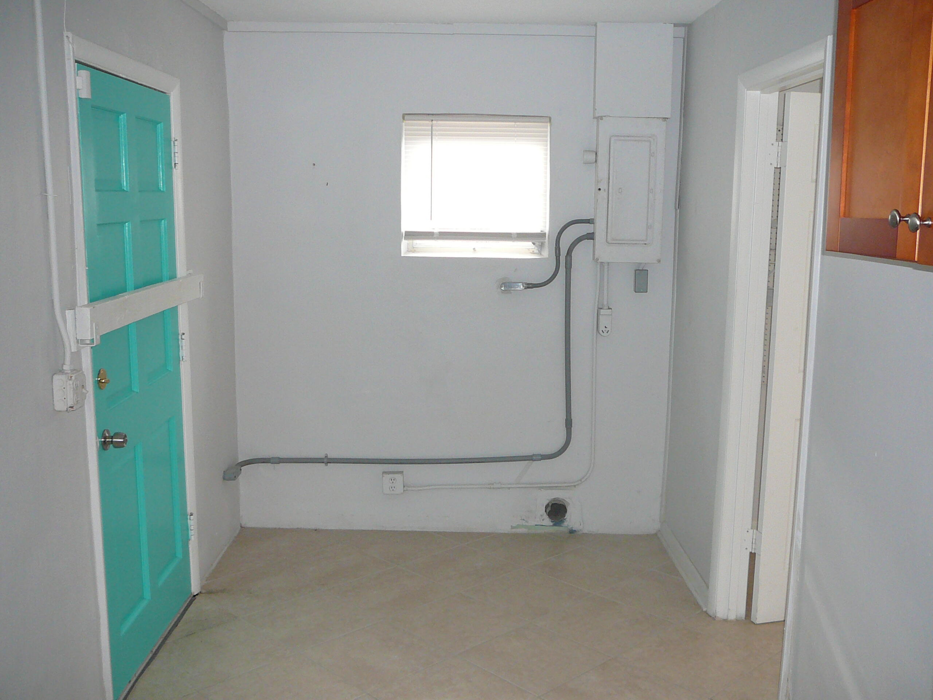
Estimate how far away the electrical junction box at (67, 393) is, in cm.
264.8
